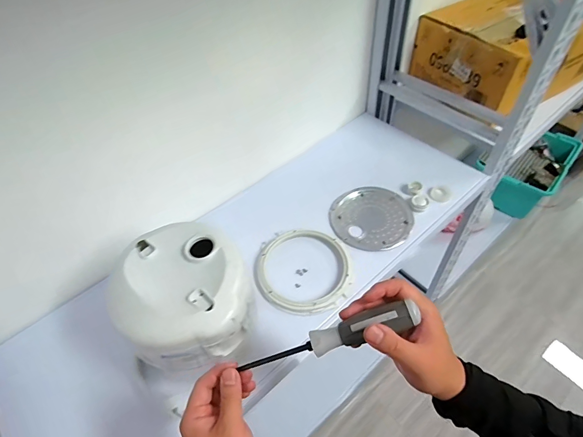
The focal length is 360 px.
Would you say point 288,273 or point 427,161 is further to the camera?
point 427,161

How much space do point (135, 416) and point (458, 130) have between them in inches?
39.00

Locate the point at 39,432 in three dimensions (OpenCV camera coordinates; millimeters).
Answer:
(-419, 357, 592)

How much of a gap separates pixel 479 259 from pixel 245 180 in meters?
1.240

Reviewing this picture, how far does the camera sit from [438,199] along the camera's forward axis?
844 mm

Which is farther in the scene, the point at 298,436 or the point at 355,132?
the point at 298,436

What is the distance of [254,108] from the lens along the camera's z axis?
1.106 m

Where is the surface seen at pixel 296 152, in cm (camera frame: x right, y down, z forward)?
(1.5, -22.4, 119.9)

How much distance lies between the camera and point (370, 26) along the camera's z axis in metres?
0.931

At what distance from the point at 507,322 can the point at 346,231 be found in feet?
4.612

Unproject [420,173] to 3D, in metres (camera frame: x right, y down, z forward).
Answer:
(0.381, -0.134, 1.052)

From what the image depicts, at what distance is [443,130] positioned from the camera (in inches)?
40.16

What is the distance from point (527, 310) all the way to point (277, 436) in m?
1.293

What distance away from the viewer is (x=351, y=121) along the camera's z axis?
1.127m

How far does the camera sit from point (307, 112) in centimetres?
111.7

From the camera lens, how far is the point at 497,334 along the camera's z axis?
1769 millimetres

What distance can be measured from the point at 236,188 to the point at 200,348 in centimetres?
75.5

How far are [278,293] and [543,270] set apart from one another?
153.2 centimetres

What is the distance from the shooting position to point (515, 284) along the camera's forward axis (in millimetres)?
1696

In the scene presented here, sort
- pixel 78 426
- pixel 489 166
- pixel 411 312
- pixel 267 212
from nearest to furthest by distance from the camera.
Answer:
pixel 411 312 → pixel 78 426 → pixel 489 166 → pixel 267 212

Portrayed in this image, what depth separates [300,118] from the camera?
3.710 ft

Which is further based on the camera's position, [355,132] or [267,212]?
[267,212]

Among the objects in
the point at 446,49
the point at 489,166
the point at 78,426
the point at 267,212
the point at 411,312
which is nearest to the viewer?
the point at 411,312
